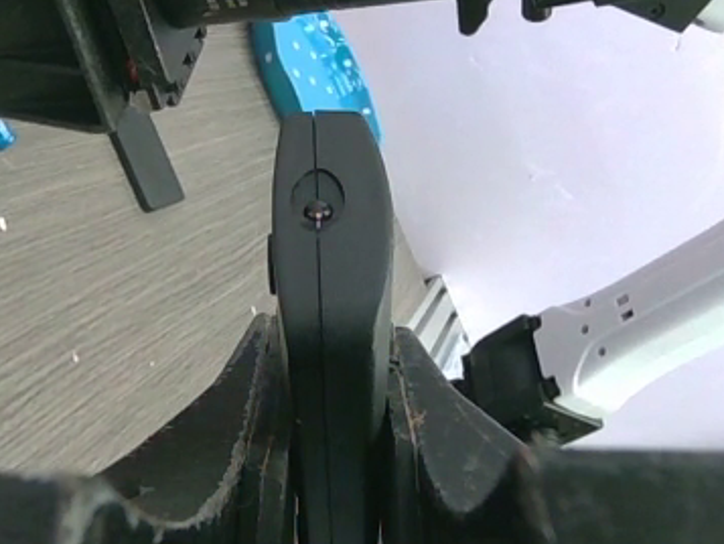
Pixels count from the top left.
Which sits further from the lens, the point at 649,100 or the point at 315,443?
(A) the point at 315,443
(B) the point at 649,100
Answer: (B)
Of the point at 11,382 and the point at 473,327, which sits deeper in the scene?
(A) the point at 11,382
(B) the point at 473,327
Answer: (B)
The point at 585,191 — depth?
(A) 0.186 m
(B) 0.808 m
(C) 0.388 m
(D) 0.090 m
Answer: (B)
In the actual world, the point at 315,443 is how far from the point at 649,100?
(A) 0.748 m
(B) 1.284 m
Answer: (A)
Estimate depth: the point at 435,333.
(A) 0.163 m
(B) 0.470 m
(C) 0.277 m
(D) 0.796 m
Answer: (D)
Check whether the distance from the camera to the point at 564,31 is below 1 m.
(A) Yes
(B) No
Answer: (A)
